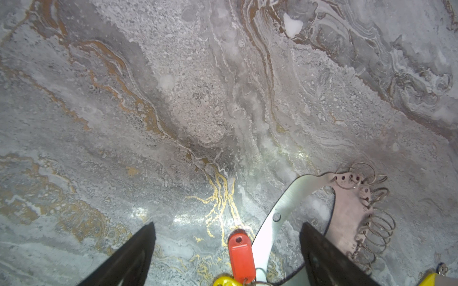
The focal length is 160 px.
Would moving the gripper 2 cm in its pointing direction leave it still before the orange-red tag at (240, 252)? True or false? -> true
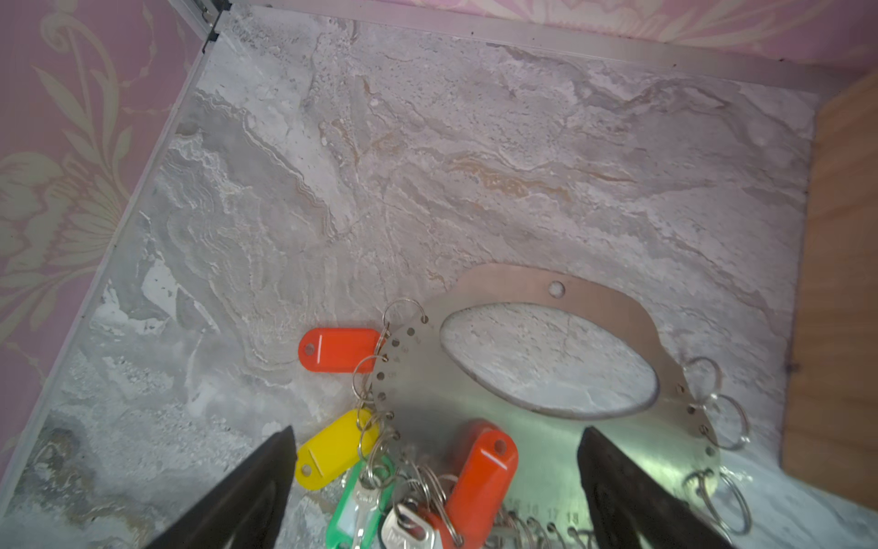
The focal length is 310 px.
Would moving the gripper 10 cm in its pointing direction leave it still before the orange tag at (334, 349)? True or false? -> false
